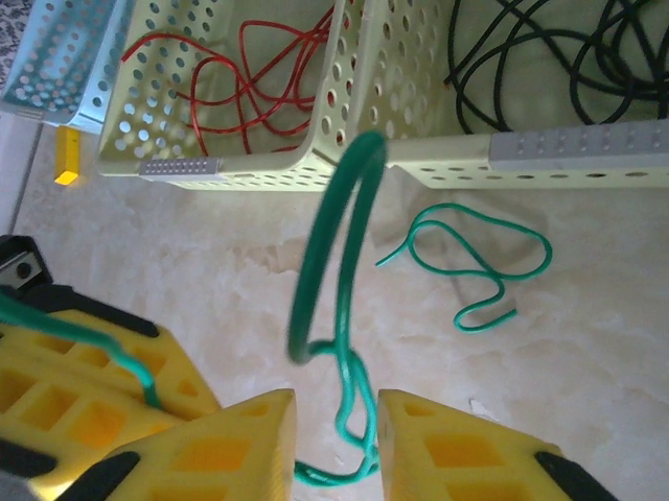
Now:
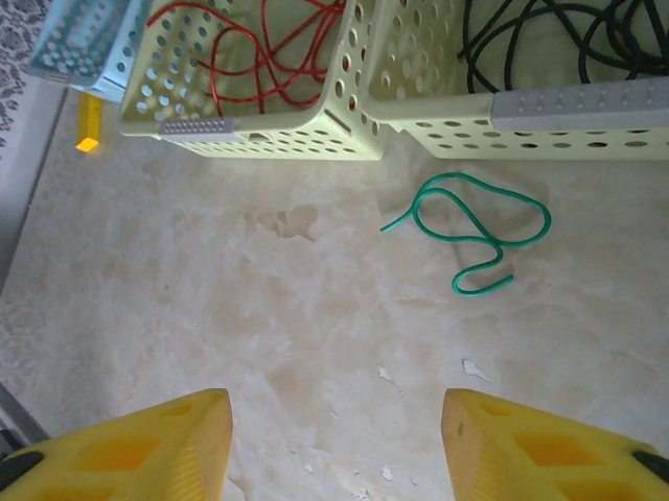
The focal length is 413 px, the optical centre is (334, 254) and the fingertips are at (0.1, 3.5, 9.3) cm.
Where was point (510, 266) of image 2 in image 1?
[512, 299]
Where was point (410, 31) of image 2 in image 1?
[396, 63]
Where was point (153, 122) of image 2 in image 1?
[133, 161]
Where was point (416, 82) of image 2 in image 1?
[405, 114]
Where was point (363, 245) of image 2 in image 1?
[358, 280]
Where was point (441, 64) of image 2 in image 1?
[428, 92]
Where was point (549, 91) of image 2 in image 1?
[549, 133]
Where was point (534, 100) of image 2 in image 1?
[534, 142]
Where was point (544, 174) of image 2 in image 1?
[541, 203]
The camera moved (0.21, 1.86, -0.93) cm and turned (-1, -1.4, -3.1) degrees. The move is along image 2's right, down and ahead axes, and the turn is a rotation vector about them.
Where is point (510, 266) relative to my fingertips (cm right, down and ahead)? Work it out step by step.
In image 1: (512, 299)
Lens distortion: small
Without the rotation = (512, 299) rotated by (1, 1.4, 3.1) degrees = (521, 302)
Parallax in y = 302 − 266 = 36 px
Pixels from centre = 302 − 254 = 48 px
Depth = (focal length × move down − pixels from centre × move ahead) / parallax = (413 × 1.86 − 48 × (-0.93)) / 36 = (768.18 − (-44.64)) / 36 = 812.82 / 36 = 22.6 cm
Right of the camera = (x − centre x) × depth / focal length = (510 − 334) × 22.6 / 413 = 9.6 cm
Down from the camera = (y − centre y) × depth / focal length = (266 − 254) × 22.6 / 413 = 0.7 cm
Offset = (right, down, depth) − fingertips = (9.6, 0.7, 22.6) − (0.1, 3.5, 9.3) = (9.5, -2.8, 13.3) cm
Would closing now pinch that exact spot? no
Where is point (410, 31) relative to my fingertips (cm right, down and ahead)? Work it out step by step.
In image 1: (396, 63)
Lens distortion: small
Without the rotation = (396, 63) rotated by (1, 1.4, 3.1) degrees = (417, 57)
Parallax in y = 57 − 31 = 26 px
Pixels from centre = 57 − 254 = -197 px
Depth = (focal length × move down − pixels from centre × move ahead) / parallax = (413 × 1.86 − (-197) × (-0.93)) / 26 = (768.18 − 183.21) / 26 = 584.97 / 26 = 22.5 cm
Right of the camera ≈ 4.2 cm
Down from the camera ≈ -12.3 cm
Offset = (right, down, depth) − fingertips = (4.2, -12.3, 22.5) − (0.1, 3.5, 9.3) = (4.1, -15.8, 13.2) cm
Would closing now pinch that exact spot? no
